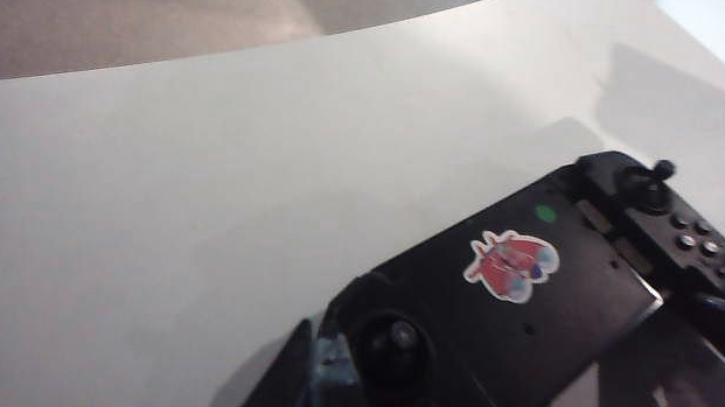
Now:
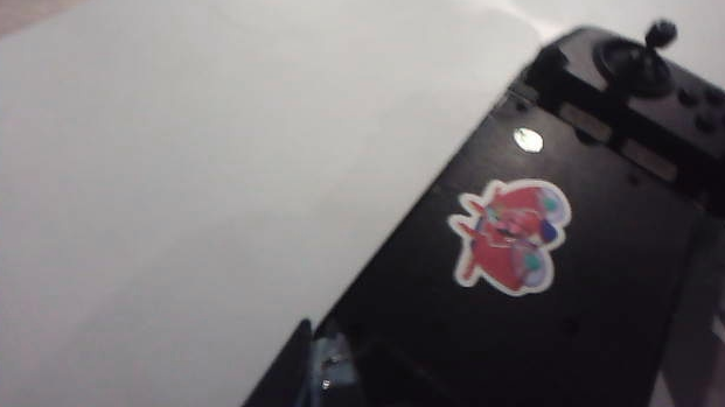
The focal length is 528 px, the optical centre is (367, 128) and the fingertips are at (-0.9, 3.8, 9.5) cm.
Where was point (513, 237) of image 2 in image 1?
[510, 266]
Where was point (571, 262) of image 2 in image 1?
[545, 295]
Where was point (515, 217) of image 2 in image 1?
[516, 256]
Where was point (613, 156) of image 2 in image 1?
[604, 244]
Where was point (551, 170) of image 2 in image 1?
[554, 237]
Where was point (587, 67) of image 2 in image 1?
[607, 178]
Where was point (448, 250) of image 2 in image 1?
[465, 258]
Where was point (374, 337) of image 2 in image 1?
[405, 278]
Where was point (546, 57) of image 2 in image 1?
[580, 164]
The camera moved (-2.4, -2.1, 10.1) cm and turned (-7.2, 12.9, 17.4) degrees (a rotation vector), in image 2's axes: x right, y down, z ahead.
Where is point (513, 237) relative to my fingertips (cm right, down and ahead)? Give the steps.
In image 1: (510, 266)
Lens distortion: small
With the camera's turn undone = (510, 266) rotated by (7.2, -12.9, -17.4) degrees = (410, 165)
Parallax in x = 410 - 513 = -103 px
Pixels from centre = 410 - 367 = 43 px
Depth = (focal length * move right - pixels from centre * move ahead) / parallax = (528 * (-2.4) - 43 * 10.1) / (-103) = (-1267.2 - 434.3) / (-103) = -1701.5 / (-103) = 16.5 cm
Right of the camera = (x - centre x) * depth / focal length = (513 - 367) * 16.5 / 528 = 4.6 cm
Down from the camera = (y - centre y) * depth / focal length = (237 - 128) * 16.5 / 528 = 3.4 cm
Offset = (right, down, depth) - fingertips = (4.6, 3.4, 16.5) - (-0.9, 3.8, 9.5) = (5.5, -0.4, 7.0) cm
Between the fingers? no
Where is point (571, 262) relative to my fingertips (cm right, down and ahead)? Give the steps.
In image 1: (545, 295)
Lens distortion: small
With the camera's turn undone = (545, 295) rotated by (7.2, -12.9, -17.4) degrees = (447, 180)
Parallax in x = 447 - 571 = -124 px
Pixels from centre = 447 - 367 = 80 px
Depth = (focal length * move right - pixels from centre * move ahead) / parallax = (528 * (-2.4) - 80 * 10.1) / (-124) = (-1267.2 - 808) / (-124) = -2075.2 / (-124) = 16.7 cm
Right of the camera = (x - centre x) * depth / focal length = (571 - 367) * 16.7 / 528 = 6.5 cm
Down from the camera = (y - centre y) * depth / focal length = (262 - 128) * 16.7 / 528 = 4.2 cm
Offset = (right, down, depth) - fingertips = (6.5, 4.2, 16.7) - (-0.9, 3.8, 9.5) = (7.4, 0.4, 7.2) cm
Between the fingers? no
